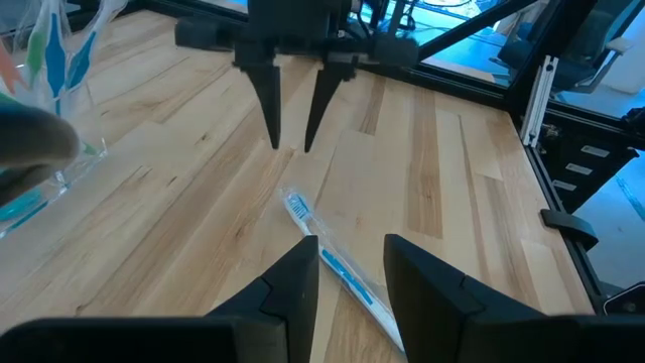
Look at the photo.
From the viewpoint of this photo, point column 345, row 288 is 26.4 centimetres away.
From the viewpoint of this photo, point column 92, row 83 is 41.1 centimetres away.
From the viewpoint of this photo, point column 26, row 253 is 23.6 centimetres away.
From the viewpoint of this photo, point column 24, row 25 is 22.6 centimetres away.
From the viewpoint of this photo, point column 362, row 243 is 30.2 centimetres away.
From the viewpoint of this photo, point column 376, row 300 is 25.7 centimetres away.
